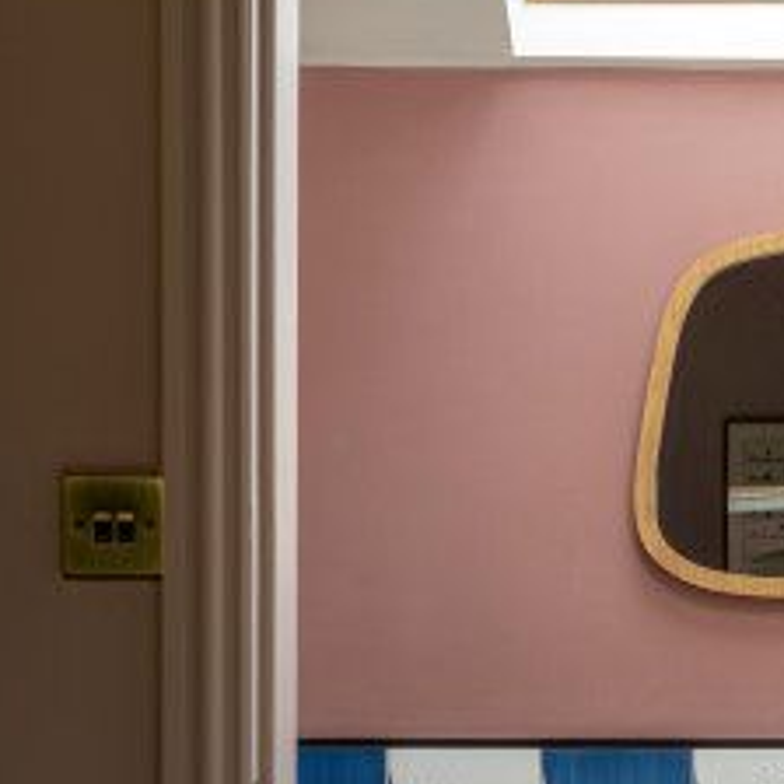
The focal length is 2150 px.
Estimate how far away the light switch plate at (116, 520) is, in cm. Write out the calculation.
Endpoints: (110, 470), (110, 582)
True size ≈ 9.5 cm
Size in the image = 582 − 470 = 112 px
Depth = focal length × true size / size in the image = 2150 × 9.5 / 112 = 182.4 cm
